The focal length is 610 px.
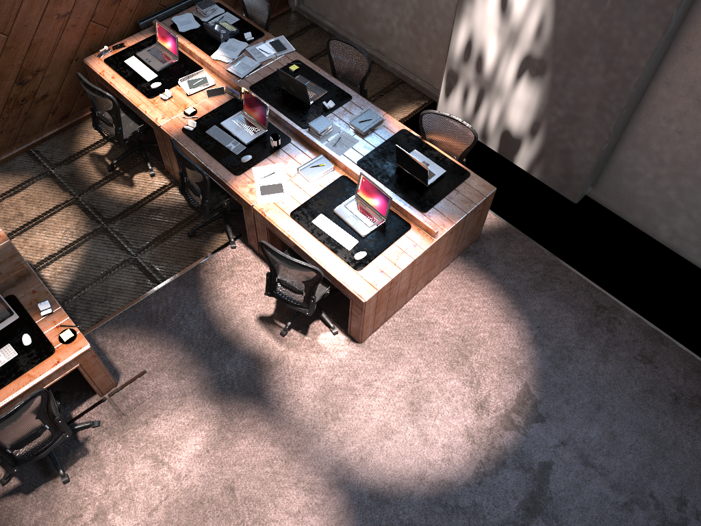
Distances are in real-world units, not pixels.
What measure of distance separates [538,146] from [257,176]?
2867 millimetres

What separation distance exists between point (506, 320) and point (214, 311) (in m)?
2.67

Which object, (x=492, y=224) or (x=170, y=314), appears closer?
(x=170, y=314)

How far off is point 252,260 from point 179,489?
7.12 feet

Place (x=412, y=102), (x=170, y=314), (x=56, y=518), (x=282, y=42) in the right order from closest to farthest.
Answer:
1. (x=56, y=518)
2. (x=170, y=314)
3. (x=282, y=42)
4. (x=412, y=102)

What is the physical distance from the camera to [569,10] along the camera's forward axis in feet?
16.6

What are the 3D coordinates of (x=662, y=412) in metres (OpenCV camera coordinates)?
(2.63, 1.26, 5.13)

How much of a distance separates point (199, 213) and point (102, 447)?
2171 millimetres

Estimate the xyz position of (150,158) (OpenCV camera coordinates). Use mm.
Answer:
(-2167, -1134, 6592)

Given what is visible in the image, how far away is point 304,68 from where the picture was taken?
6.38 meters

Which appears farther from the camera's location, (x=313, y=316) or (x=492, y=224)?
(x=492, y=224)

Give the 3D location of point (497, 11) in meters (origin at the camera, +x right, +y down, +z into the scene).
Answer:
(1.35, -2.31, 5.59)

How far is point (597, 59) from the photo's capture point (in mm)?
5150

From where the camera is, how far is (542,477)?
4.79m

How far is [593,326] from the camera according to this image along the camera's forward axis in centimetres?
559

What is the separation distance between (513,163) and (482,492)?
3.63m

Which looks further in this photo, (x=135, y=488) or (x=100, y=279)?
(x=100, y=279)

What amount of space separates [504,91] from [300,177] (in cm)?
228

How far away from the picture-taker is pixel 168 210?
6.19m

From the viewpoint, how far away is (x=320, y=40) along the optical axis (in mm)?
7872

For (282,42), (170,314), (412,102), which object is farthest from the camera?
(412,102)

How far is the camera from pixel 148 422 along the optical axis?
492 centimetres

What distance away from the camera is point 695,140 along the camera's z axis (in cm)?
529
